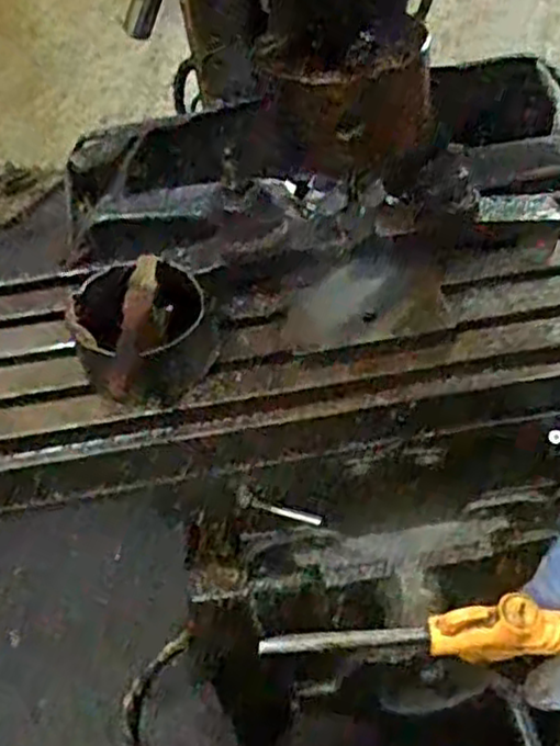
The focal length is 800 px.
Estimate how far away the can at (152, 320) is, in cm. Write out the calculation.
Edges: (67, 325), (219, 325)
True size ≈ 11.9 cm
Size in pixels = 219 - 67 = 152 px
Depth = focal length * true size / size in pixels = 800 * 11.9 / 152 = 62.6 cm
